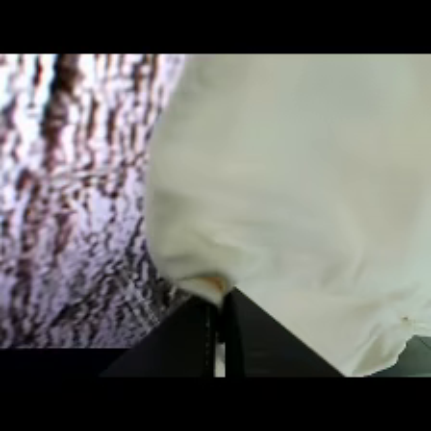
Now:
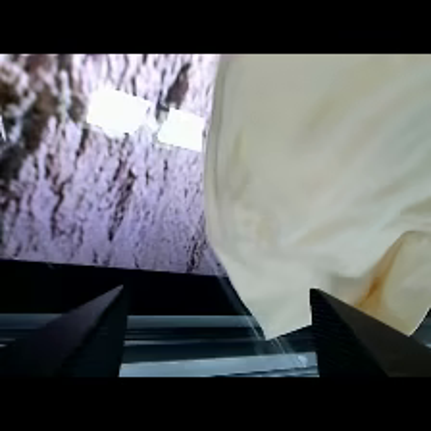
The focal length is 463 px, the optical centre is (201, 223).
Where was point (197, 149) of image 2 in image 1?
moved
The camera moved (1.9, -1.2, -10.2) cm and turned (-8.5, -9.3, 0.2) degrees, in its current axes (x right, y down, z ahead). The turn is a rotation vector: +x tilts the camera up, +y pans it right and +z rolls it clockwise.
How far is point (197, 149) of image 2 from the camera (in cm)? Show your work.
Same point in image 1: it moved, so can't triangulate
Depth by eye ≈ 22.6 cm
